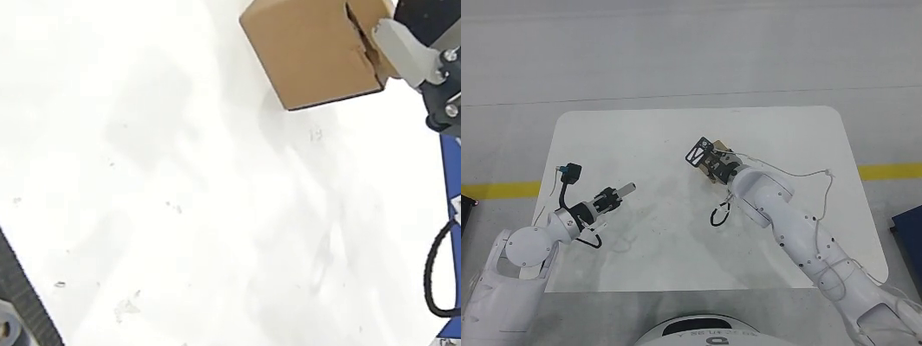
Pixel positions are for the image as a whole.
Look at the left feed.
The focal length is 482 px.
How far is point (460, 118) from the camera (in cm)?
29.3
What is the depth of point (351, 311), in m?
0.449
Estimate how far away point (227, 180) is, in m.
0.315
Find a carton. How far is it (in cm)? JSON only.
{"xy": [307, 41], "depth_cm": 33.4}
